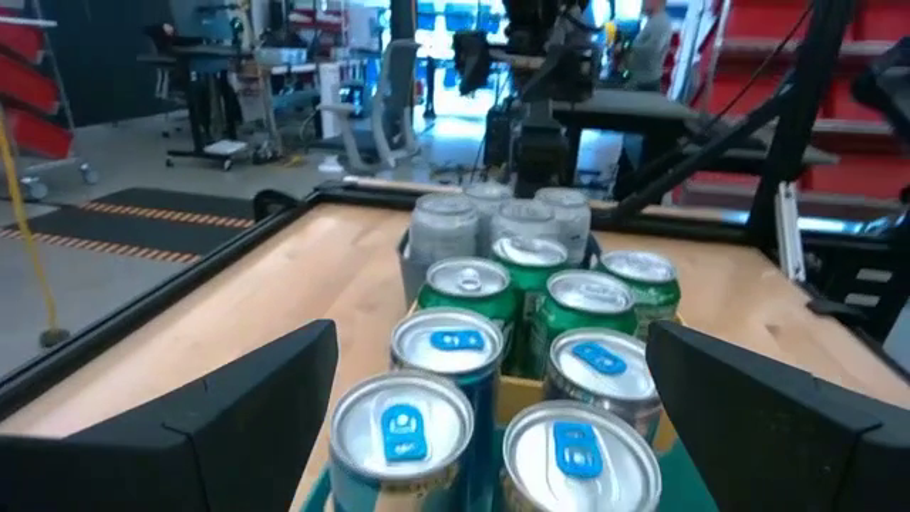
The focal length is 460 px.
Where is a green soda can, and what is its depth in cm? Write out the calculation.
Position in the image: (469, 282)
Edges: (428, 270), (515, 315)
Size in the image = sqrt((515 - 428)^2 + (315 - 270)^2) = 98 px
Physical size: about 6.6 cm
Depth = focal length * physical size / size in the image = 460 * 6.6 / 98 = 31.0 cm
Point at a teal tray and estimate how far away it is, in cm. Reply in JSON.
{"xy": [677, 467], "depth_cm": 26.6}
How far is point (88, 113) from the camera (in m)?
3.926
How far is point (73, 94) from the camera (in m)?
3.786
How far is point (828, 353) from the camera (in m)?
0.474
